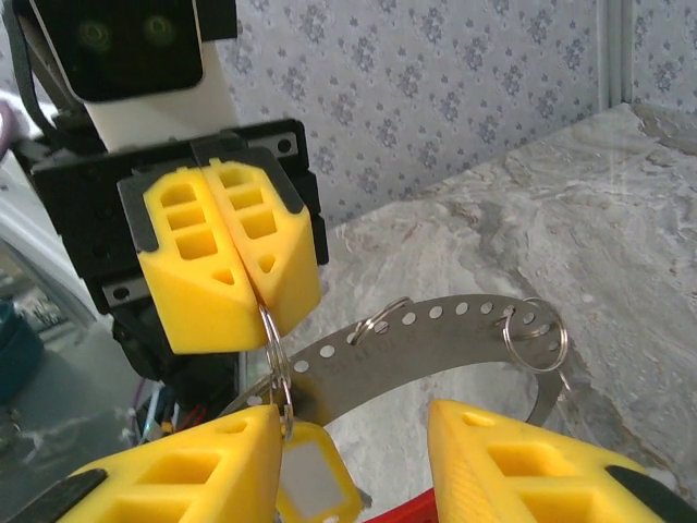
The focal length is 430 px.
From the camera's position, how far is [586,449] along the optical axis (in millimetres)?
68

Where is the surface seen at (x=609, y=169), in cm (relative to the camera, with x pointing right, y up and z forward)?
(35.6, 12.7, 57.9)

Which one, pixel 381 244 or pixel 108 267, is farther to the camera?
pixel 381 244

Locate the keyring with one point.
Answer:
(277, 361)

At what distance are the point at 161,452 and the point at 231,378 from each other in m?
0.438

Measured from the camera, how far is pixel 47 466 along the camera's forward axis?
1.601 feet

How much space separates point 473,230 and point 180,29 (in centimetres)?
49.0

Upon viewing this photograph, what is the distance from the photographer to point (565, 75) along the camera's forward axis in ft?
2.417

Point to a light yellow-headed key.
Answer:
(310, 477)

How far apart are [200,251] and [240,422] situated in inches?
2.25

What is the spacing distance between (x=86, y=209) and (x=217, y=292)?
0.078m

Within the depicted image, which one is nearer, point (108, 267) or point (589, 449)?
point (589, 449)

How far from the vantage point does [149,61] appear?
0.452 ft

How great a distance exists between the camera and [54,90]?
21.9cm

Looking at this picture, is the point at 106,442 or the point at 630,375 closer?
the point at 630,375

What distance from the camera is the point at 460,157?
2.520 ft

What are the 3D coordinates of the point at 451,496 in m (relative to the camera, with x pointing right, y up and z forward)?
(0.018, -0.042, 0.075)

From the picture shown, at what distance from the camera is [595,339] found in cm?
37.6

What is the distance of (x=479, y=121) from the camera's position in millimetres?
744
